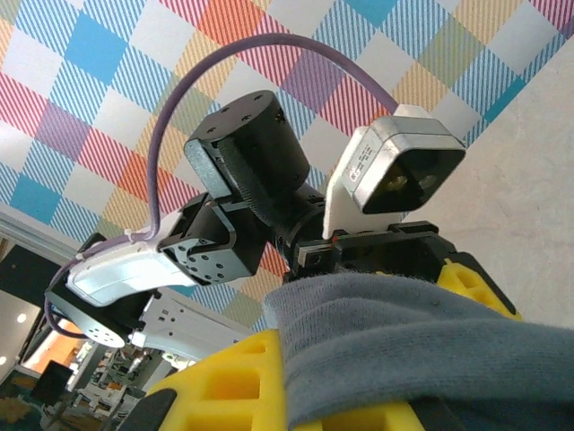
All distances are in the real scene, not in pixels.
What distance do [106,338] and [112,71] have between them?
45.0 cm

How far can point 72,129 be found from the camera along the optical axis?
652 mm

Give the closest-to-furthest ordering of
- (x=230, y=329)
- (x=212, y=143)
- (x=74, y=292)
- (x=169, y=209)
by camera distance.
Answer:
(x=212, y=143), (x=74, y=292), (x=230, y=329), (x=169, y=209)

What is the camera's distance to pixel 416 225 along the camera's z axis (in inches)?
8.39

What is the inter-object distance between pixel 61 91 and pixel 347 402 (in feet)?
2.430

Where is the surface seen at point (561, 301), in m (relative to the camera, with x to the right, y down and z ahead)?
(0.282, 0.085, 0.353)

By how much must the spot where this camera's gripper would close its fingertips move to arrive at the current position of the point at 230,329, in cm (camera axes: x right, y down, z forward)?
(-7.9, 13.0, 42.1)

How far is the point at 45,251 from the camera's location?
2.433 ft

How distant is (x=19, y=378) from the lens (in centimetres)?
312.3

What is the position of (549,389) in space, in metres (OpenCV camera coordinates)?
(0.052, 0.034, 0.068)

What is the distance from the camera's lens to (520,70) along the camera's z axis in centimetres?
63.0

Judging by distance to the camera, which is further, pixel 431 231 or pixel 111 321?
pixel 111 321

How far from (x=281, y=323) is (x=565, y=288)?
0.399 meters

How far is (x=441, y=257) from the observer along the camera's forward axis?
0.184 meters

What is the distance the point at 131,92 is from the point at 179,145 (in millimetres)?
123

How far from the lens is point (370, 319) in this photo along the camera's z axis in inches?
3.12

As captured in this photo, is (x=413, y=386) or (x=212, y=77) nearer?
(x=413, y=386)

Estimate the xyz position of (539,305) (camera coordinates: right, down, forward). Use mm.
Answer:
(272, 94, 370)

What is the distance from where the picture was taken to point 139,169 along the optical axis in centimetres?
69.0

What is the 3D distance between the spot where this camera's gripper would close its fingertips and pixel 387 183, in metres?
0.100

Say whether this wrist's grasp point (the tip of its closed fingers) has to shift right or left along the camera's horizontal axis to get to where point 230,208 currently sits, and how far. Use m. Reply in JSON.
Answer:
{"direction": "left", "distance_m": 0.040}

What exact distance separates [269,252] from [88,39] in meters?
0.521

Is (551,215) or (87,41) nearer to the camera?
(551,215)

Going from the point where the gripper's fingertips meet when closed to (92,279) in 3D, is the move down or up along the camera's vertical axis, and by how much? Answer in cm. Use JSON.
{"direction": "down", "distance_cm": 3.4}

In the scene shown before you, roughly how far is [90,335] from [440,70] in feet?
2.265

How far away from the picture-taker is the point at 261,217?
24.6 centimetres

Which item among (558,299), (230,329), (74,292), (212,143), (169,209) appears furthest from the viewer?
(169,209)
